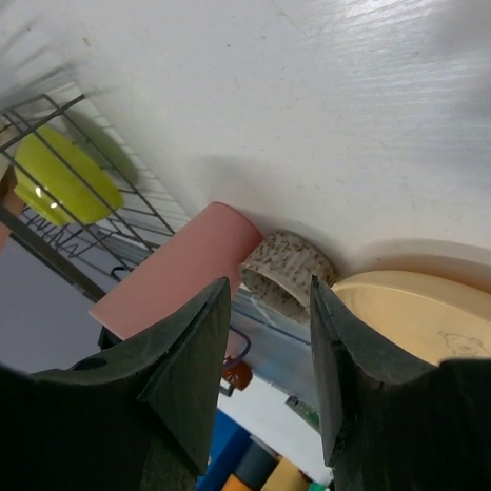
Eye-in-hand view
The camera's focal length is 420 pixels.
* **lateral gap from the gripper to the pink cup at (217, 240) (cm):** 5 to the left
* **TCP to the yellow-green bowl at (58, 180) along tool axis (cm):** 19
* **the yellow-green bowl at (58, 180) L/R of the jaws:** left
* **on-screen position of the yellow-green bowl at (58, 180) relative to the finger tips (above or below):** above
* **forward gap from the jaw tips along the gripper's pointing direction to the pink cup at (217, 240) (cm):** 12
